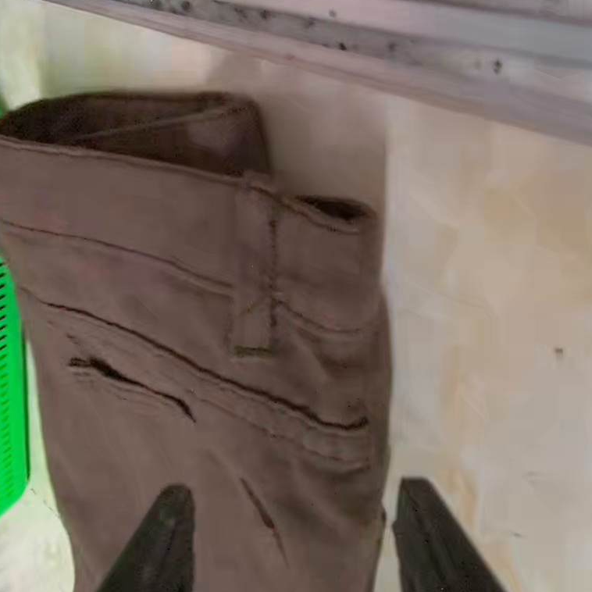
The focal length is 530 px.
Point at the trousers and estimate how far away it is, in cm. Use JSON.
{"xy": [203, 311], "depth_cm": 17.7}
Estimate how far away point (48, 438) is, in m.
0.278
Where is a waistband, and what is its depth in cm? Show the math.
Pixel: (140, 174)
Edges: (158, 260), (245, 97)
Span in pixels = √((245 − 158)² + (260 − 97)²) = 185 px
Actual span ≈ 6.0 cm
Distance = focal length × actual span / span in pixels = 530 × 6.0 / 185 = 17.2 cm
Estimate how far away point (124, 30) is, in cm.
22.7
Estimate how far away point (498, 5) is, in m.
0.166
